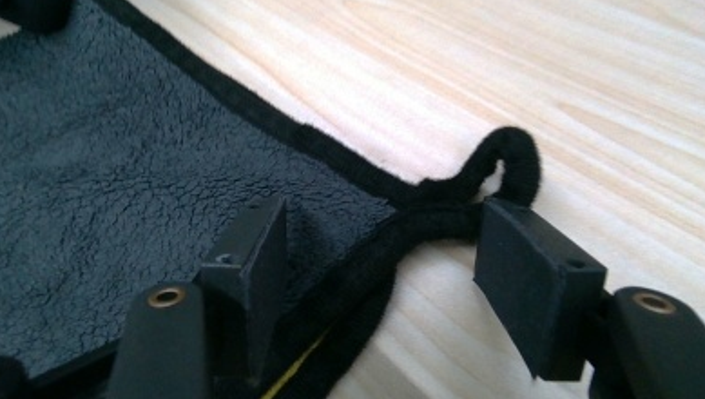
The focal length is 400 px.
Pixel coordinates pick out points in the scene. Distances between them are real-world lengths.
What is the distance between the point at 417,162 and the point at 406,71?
0.042 metres

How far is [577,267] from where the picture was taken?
0.066 meters

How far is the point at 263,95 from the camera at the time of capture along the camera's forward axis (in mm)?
150

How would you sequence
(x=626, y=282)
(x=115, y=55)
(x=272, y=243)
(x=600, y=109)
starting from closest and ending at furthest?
1. (x=272, y=243)
2. (x=626, y=282)
3. (x=600, y=109)
4. (x=115, y=55)

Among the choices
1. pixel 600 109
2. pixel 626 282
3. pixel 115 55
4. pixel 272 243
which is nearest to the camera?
pixel 272 243

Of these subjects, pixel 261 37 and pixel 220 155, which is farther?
pixel 261 37

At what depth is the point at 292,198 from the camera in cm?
10.4

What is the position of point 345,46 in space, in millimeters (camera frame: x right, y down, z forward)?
(-3, -63, 160)

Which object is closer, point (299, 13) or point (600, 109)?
point (600, 109)

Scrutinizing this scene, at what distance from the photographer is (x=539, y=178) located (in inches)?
3.84

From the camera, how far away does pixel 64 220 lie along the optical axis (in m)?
0.106

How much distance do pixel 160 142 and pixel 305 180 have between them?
5.4cm

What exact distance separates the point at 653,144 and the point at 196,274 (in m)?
0.144

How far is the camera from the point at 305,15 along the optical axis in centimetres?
17.2

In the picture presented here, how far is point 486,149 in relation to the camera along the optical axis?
104 millimetres

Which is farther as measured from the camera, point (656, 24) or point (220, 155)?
point (656, 24)

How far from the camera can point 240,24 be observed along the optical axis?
0.172 m

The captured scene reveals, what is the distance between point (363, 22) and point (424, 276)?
0.373 feet

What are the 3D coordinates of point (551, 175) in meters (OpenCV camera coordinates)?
(0.063, -0.008, 0.125)

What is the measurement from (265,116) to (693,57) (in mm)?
155

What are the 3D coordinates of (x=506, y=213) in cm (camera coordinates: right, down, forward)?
(3.2, 0.3, 8.3)

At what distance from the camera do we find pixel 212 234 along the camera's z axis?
10.0 cm

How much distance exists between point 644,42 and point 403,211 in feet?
0.417
